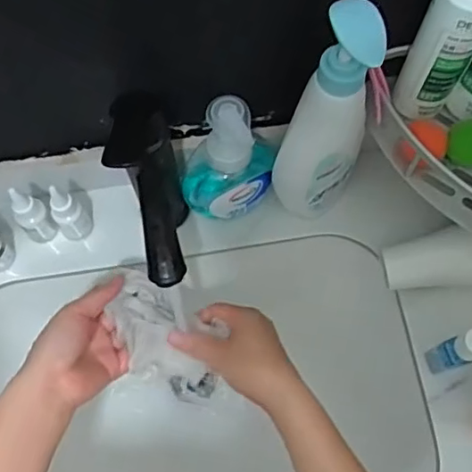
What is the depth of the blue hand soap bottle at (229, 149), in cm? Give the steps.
Edges: (227, 95), (227, 219)
Physical size ≈ 11.4 cm
Size in pixels = 219 − 95 = 124 px
Focal length ≈ 580 px
Distance = focal length × physical size ÷ size in pixels = 580 × 11.4 ÷ 124 = 53.3 cm
